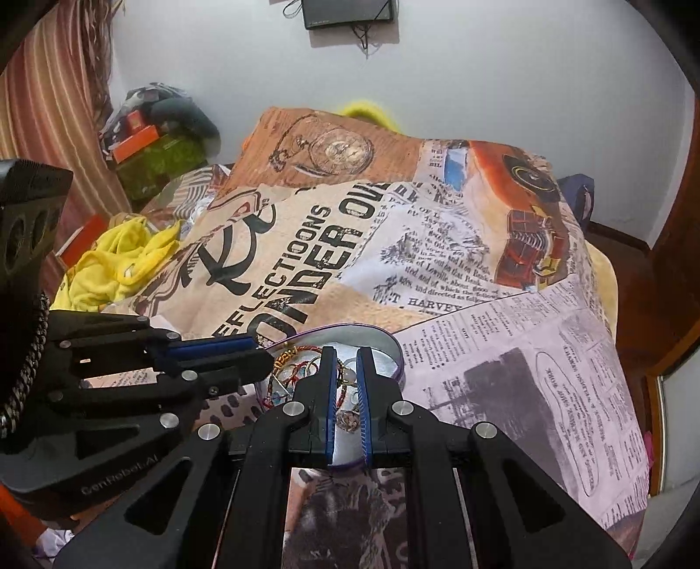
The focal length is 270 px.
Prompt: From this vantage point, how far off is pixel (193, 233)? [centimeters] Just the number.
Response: 49.6

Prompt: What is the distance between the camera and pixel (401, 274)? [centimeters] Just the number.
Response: 23.9

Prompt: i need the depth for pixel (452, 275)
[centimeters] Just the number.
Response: 25.0

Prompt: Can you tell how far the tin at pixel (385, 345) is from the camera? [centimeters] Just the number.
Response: 17.4

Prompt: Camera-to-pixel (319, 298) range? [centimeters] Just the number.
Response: 22.5

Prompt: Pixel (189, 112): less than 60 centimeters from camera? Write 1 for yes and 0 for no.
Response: 0

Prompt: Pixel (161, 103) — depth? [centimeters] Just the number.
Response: 96.8

